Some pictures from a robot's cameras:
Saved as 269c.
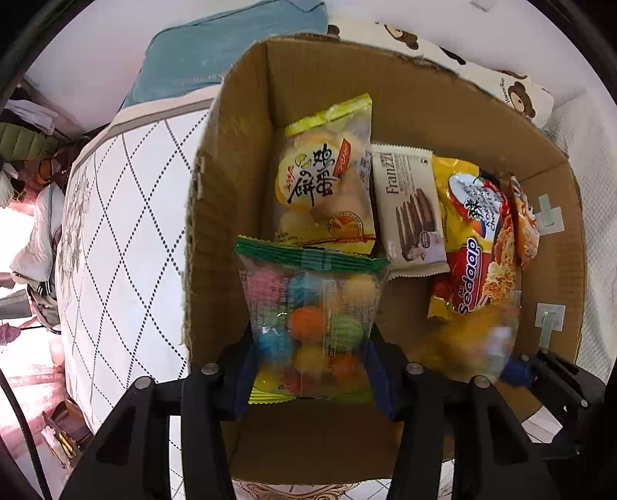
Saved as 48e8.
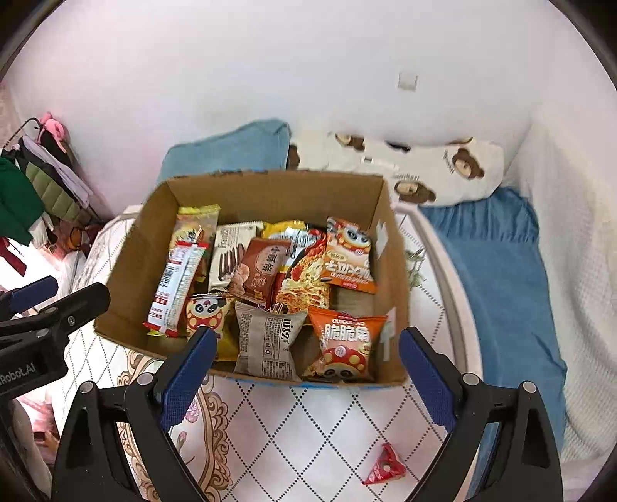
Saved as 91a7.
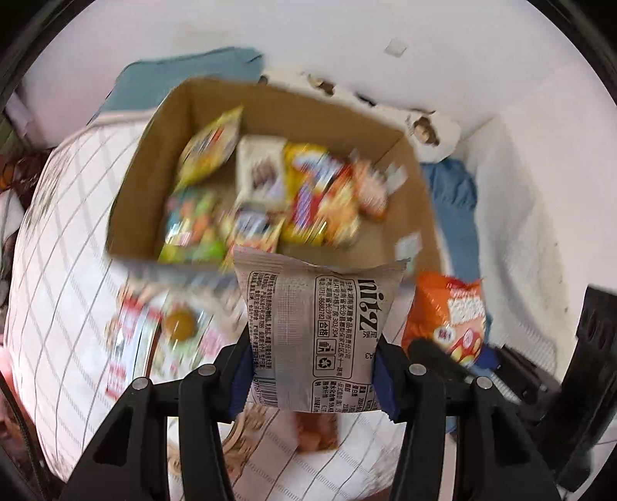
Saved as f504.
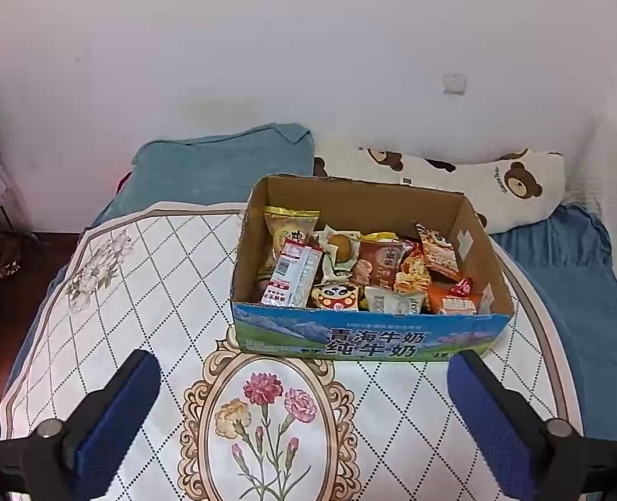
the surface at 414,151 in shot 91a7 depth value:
30 cm
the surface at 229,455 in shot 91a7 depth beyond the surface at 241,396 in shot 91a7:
15 cm
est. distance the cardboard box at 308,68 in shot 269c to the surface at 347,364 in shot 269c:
18 cm
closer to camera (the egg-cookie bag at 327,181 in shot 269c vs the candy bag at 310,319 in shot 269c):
the candy bag
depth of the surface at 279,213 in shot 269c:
16 cm
